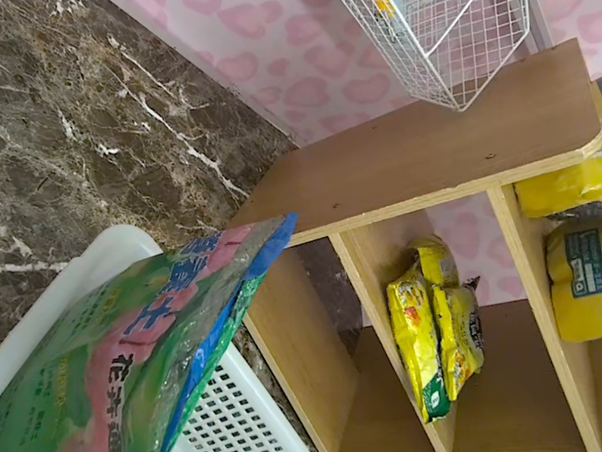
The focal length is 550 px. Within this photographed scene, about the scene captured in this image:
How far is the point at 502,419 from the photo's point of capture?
2.242ft

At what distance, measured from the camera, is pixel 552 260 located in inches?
21.60

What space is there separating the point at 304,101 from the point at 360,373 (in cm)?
39.8

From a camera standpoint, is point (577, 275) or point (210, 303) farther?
point (577, 275)

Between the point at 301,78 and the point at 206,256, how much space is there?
549 mm

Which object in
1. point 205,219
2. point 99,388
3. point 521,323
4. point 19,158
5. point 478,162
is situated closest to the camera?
point 99,388

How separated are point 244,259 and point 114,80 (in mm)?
366

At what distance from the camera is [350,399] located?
80.5 centimetres

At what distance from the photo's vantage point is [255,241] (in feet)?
1.003

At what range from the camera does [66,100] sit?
50.9 cm

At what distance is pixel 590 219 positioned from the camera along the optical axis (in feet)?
1.809

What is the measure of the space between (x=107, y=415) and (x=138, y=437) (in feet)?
0.098

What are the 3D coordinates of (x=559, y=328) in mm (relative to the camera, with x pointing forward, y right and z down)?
(547, 239, 89)

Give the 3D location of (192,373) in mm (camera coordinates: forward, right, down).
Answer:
(238, -48, 60)

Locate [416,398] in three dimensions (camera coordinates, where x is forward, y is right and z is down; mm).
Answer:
(595, 116, 167)

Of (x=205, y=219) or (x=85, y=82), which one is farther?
(x=205, y=219)

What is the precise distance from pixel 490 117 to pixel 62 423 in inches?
18.33

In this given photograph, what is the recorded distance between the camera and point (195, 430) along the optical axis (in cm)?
49.2

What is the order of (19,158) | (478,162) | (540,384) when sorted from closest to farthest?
(19,158) → (478,162) → (540,384)

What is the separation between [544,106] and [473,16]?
0.182m

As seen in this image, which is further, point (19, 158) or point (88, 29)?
point (88, 29)

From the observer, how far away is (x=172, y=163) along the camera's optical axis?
2.036ft

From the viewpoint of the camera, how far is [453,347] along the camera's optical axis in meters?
0.631
